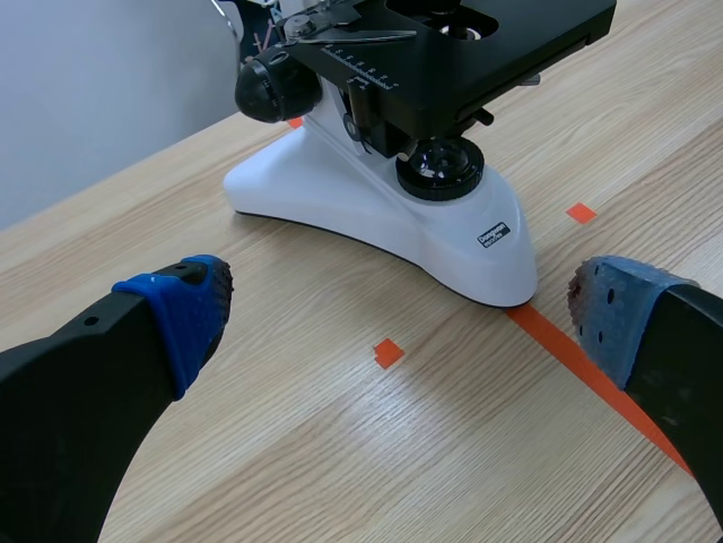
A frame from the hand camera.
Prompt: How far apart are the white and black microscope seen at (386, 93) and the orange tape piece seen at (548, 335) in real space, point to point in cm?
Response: 21.2 centimeters.

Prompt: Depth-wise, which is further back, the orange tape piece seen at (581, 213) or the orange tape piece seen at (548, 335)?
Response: The orange tape piece seen at (581, 213).

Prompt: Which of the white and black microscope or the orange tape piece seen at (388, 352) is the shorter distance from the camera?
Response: The white and black microscope.

